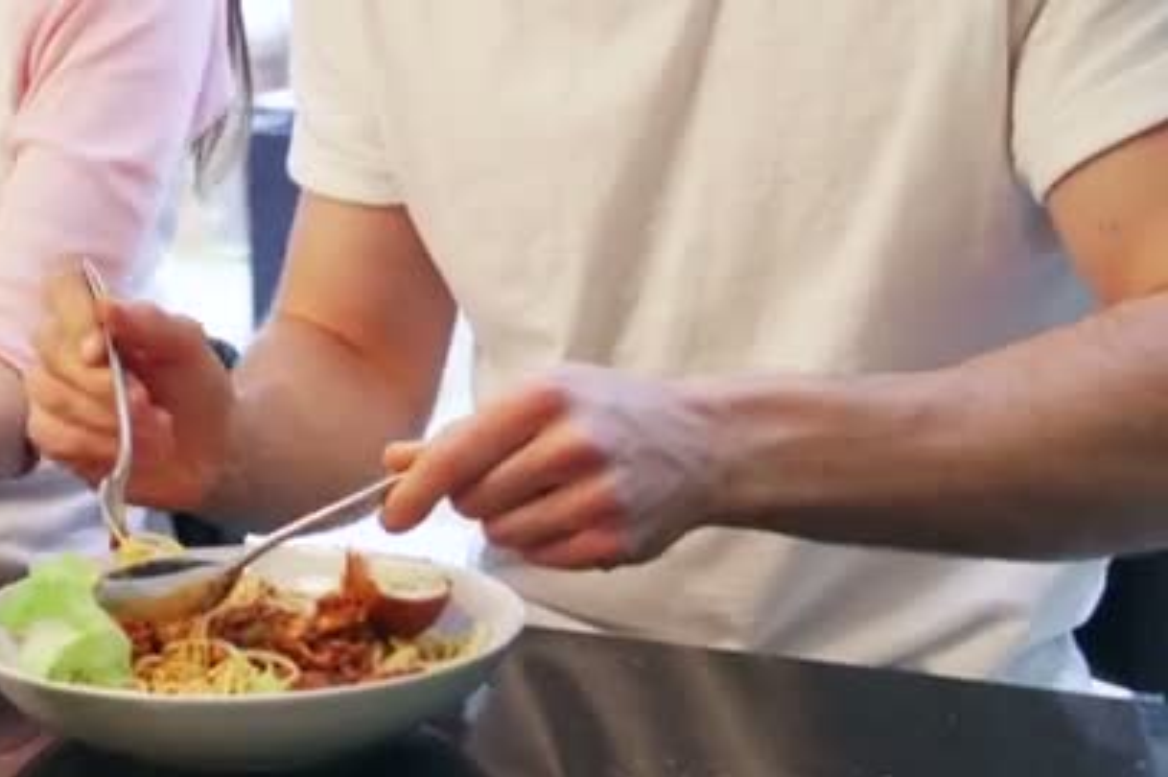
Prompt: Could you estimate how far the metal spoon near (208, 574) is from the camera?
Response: 1.97m

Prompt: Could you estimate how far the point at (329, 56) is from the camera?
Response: 2.43m

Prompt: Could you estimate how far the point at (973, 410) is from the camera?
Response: 1.99m

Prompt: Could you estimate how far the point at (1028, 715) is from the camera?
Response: 1.93m

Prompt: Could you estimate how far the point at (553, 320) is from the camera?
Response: 2.32m

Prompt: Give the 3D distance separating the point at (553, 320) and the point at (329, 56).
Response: 0.26m

